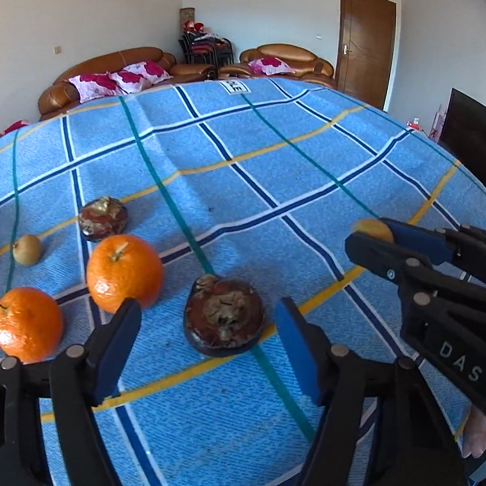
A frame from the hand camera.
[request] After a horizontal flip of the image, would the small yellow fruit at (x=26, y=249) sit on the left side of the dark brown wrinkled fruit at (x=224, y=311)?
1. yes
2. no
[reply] 2
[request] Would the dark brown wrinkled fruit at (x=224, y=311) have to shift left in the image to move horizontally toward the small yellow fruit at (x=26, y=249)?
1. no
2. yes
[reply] 2
